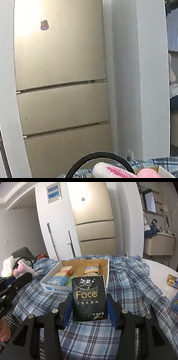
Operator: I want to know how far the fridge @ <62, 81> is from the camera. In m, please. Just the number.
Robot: 1.16
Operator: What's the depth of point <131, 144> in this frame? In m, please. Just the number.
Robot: 1.55
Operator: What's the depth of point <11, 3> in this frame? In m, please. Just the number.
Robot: 1.56
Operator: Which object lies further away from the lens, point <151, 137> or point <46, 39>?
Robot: point <151, 137>
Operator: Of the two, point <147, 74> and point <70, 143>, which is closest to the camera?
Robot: point <70, 143>
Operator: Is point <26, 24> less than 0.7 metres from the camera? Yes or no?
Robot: no
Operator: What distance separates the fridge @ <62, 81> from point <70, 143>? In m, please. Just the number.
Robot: 0.35
